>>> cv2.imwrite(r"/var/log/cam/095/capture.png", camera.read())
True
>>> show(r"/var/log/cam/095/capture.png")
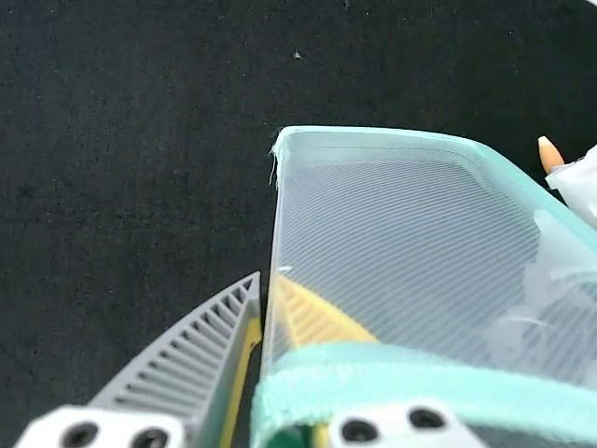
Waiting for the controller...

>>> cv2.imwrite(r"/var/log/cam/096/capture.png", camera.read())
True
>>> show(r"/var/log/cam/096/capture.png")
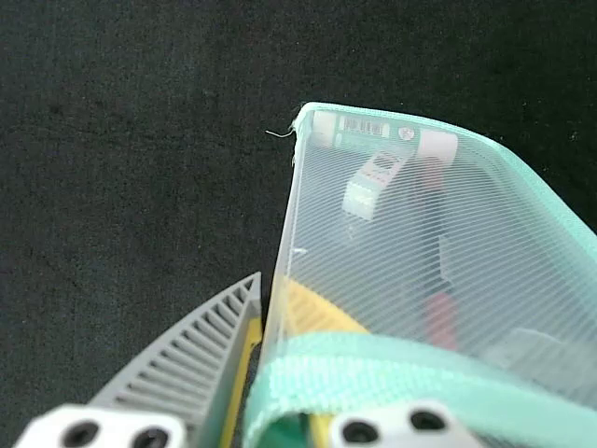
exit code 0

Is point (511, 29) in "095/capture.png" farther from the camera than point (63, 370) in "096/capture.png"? No.
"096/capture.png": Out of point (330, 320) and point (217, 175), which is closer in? Point (330, 320).
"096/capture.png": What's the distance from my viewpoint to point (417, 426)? About 7.4cm.
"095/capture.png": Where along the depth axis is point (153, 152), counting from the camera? About 23.0cm.
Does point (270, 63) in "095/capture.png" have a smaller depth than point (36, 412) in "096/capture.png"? Yes.
